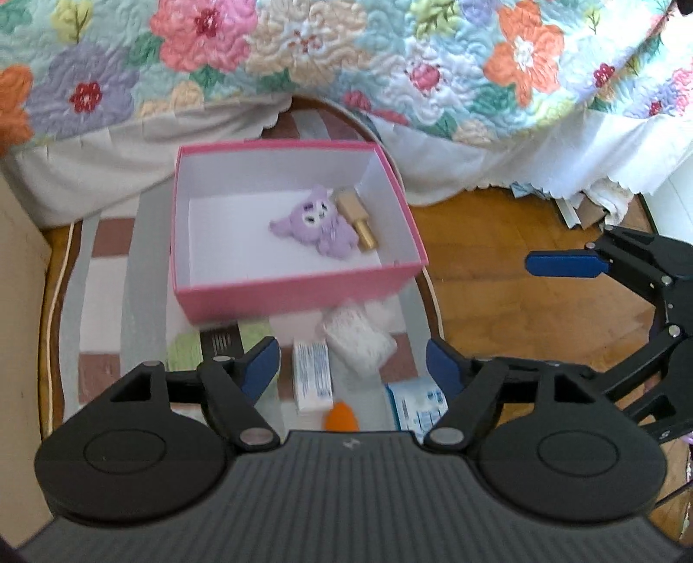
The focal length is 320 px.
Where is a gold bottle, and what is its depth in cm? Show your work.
Pixel: (357, 221)
Edges: (341, 190), (374, 249)
Span in the image = √((374 − 341)² + (249 − 190)²) = 68 px
Actual span ≈ 10.3 cm
Depth = focal length × actual span ÷ span in the image = 320 × 10.3 ÷ 68 = 48.5 cm
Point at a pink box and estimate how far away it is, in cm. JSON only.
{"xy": [299, 290], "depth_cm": 33.8}
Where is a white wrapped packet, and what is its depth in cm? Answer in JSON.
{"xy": [360, 334], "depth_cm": 39.0}
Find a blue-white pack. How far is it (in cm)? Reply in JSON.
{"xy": [418, 405], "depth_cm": 37.5}
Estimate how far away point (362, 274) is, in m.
0.343
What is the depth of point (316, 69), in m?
0.355
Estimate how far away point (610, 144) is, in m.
0.441
